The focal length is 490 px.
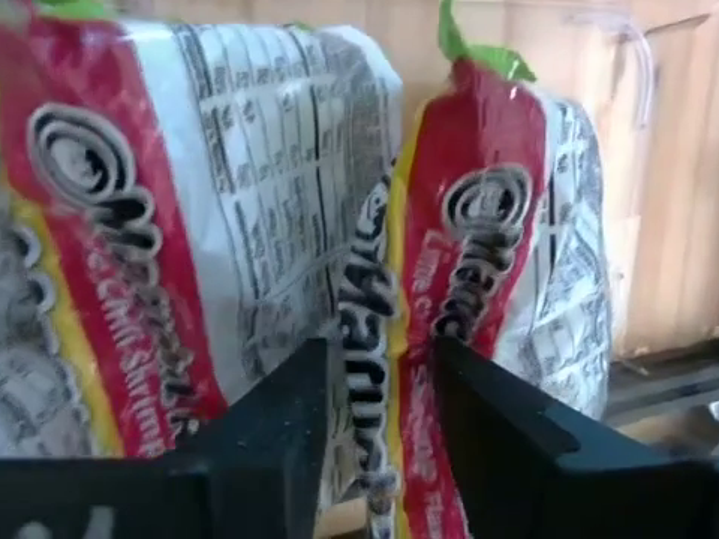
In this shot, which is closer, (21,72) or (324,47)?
(21,72)

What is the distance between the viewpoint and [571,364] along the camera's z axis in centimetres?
11.7

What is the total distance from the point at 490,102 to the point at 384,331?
46 millimetres

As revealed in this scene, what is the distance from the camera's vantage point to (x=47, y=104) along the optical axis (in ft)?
0.23

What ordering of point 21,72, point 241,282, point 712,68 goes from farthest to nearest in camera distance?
point 712,68 > point 241,282 > point 21,72

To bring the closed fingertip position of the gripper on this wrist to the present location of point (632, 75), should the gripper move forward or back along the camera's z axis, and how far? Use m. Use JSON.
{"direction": "forward", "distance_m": 0.094}

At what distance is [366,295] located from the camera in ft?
0.31

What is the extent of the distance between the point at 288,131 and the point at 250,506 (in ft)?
0.22

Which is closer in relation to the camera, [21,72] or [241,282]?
[21,72]

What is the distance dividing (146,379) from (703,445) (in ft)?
0.91

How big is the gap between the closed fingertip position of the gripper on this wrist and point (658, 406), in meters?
0.19

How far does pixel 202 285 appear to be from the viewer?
0.08m

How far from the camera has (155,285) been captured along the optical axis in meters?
0.08

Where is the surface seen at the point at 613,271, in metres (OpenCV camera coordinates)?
(0.117, 0.001, 0.228)

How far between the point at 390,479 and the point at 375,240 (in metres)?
0.05

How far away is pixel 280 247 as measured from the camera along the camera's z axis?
0.09m

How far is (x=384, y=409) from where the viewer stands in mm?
98

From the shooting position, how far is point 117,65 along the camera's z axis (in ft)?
0.22

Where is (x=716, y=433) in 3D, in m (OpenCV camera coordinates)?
(0.183, 0.084, 0.254)

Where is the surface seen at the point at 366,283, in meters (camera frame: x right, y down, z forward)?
(0.001, 0.003, 0.094)

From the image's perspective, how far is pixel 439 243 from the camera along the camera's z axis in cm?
9.3

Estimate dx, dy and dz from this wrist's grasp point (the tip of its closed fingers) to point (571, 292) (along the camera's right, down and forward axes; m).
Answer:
(0.043, -0.014, 0.005)

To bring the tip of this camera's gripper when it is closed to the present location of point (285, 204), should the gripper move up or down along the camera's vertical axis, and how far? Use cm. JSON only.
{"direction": "up", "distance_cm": 3.2}

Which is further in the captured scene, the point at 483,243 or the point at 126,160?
the point at 483,243

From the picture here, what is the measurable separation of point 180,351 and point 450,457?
2.18 inches

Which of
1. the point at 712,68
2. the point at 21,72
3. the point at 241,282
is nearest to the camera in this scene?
the point at 21,72
